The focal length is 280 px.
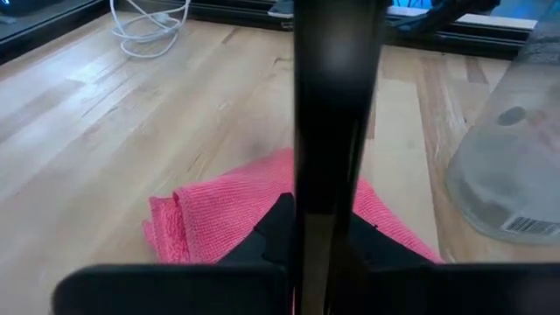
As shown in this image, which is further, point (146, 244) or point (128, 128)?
point (128, 128)

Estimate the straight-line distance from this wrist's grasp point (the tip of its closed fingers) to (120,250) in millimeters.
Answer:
142

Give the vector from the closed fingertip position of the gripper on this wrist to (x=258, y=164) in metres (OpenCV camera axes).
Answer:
(-0.027, -0.017, 0.099)

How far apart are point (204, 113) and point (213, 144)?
49 mm

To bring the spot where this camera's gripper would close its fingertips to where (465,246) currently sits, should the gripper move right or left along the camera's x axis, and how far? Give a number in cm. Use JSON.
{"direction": "right", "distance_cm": 11.3}

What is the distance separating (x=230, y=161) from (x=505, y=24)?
0.457 m

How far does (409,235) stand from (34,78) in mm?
420

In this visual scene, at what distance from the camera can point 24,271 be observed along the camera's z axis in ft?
0.565

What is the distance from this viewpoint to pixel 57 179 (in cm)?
22.1

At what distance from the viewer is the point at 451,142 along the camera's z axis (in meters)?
0.262

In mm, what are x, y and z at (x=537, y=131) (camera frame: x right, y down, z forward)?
(142, -16, 156)

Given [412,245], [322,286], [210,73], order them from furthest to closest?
[210,73], [412,245], [322,286]

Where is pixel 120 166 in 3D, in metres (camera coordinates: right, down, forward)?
(-0.134, 0.005, 0.233)

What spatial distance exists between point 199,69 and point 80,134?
14.9 centimetres

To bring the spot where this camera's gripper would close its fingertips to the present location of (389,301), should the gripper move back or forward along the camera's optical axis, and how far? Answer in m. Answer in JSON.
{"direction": "back", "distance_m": 0.060}

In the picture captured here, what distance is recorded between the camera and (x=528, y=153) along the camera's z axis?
0.533ft

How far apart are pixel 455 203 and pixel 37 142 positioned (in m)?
0.357

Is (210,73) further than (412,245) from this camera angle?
Yes

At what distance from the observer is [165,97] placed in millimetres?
304

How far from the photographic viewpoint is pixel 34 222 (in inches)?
7.69

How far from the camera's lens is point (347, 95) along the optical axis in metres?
0.054

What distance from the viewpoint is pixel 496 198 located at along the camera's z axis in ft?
0.601

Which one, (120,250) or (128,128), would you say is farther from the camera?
(128,128)

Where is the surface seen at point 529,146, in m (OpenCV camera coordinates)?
(0.142, -0.008, 0.161)

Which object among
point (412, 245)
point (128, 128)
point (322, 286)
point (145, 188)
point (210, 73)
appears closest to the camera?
point (322, 286)

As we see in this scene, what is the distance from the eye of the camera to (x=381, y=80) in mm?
336
